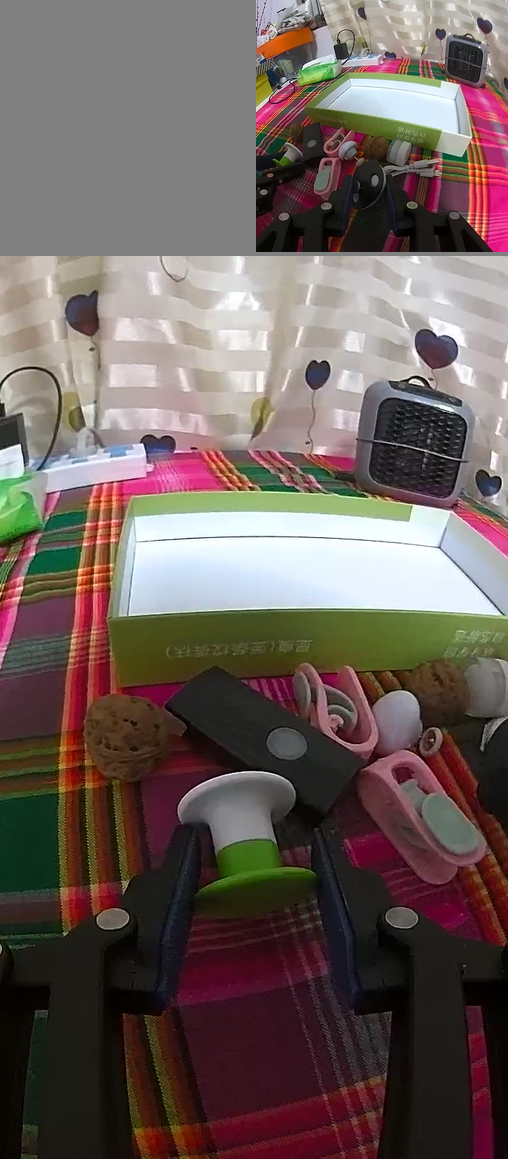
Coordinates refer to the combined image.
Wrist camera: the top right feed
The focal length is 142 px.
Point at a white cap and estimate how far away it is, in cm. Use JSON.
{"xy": [398, 151], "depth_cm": 14.0}
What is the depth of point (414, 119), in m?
0.206
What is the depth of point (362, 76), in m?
0.288
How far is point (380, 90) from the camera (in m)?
0.283
